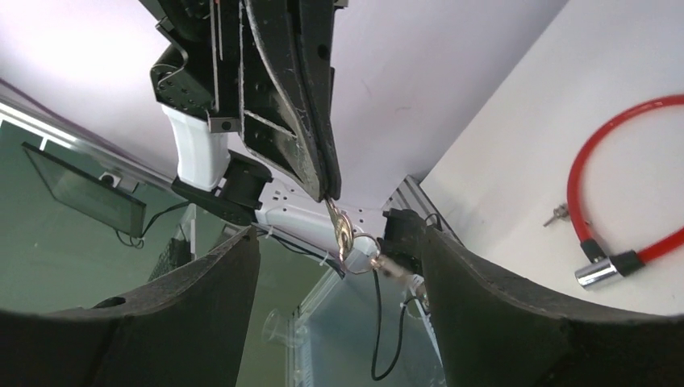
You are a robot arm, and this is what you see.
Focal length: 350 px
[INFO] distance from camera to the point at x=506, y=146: 24.2 inches
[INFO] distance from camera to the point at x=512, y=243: 20.0 inches
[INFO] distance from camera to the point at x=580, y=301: 2.9 inches
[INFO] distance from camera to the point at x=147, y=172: 29.4 inches
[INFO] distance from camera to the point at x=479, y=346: 3.4 inches
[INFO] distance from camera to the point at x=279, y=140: 8.1 inches
